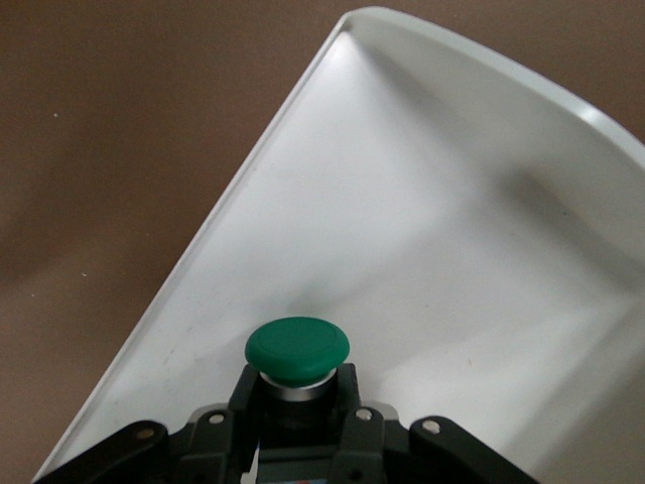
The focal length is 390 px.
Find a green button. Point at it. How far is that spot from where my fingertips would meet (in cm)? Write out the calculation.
Where the fingertips would meet: pixel (299, 385), depth ≈ 16.4 cm
Green button: pixel (296, 350), depth ≈ 13.0 cm
Ahead = object depth − fingertip depth = 13.0 − 16.4 = -3.4 cm
Right of the fingertips ≈ 0.1 cm
Down from the fingertips ≈ -2.4 cm
Distance = √(ahead² + right² + down²) = √((-3.4)² + 0.1² + (-2.4)²) = 4.2 cm
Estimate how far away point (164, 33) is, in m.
0.21
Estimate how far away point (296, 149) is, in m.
0.16
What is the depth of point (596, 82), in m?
0.23
